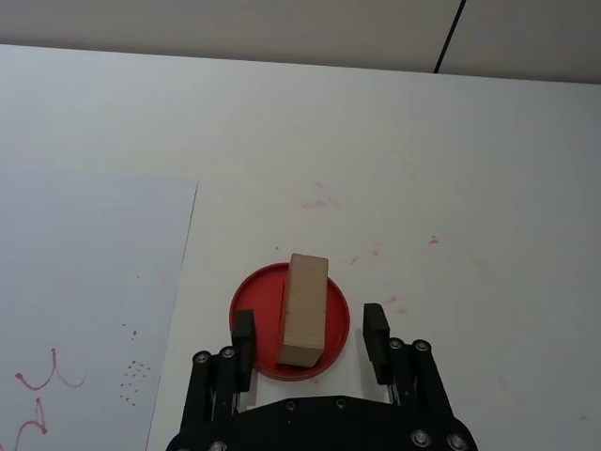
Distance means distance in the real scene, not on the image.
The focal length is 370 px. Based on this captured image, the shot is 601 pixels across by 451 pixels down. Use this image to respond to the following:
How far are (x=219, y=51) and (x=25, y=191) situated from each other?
0.24m

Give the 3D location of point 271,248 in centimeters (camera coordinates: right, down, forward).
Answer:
(-1.9, 1.5, 23.5)

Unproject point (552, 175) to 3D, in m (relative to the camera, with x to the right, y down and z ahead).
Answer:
(0.212, -0.043, 0.309)

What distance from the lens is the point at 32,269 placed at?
0.678 ft

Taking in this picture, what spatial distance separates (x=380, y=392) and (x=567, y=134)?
0.31 m

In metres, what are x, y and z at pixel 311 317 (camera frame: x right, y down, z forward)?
(0.004, 0.040, 0.163)

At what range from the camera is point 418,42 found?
402mm

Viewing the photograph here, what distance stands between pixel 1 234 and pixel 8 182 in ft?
0.13

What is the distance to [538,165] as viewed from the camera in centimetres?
31.4

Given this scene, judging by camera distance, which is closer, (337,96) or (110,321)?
(110,321)

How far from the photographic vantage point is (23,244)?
214 millimetres

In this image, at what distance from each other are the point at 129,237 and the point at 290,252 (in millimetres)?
100

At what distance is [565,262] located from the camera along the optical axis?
26.0cm

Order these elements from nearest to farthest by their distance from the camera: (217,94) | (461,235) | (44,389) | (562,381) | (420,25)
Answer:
(44,389)
(562,381)
(461,235)
(217,94)
(420,25)

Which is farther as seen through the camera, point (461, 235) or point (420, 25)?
point (420, 25)

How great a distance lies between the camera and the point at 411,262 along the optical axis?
24.3 cm

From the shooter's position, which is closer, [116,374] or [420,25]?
[116,374]

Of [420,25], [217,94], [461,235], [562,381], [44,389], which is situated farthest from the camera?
[420,25]

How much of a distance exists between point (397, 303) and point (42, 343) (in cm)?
19.5

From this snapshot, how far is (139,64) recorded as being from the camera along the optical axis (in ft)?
1.07

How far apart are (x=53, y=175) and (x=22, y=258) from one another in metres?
0.06

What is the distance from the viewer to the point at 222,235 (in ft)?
0.77

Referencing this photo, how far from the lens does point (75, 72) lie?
1.007 feet
